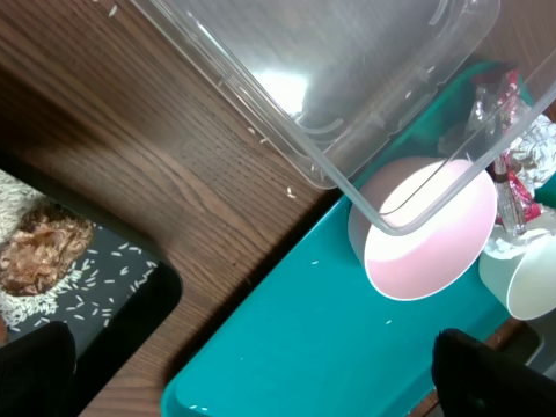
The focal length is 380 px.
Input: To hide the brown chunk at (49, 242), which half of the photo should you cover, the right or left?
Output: Left
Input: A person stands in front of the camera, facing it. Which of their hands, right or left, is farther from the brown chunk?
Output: Left
